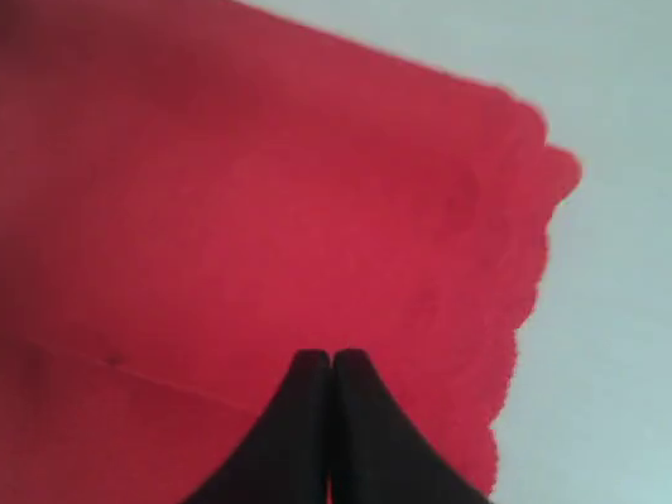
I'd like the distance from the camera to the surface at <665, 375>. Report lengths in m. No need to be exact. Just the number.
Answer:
0.22
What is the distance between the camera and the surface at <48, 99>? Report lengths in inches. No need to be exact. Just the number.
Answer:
8
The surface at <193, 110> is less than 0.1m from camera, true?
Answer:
no
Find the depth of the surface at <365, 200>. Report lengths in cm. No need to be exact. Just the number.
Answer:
22
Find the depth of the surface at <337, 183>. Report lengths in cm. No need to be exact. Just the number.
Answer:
22
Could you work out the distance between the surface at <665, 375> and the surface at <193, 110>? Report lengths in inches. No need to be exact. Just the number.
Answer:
7
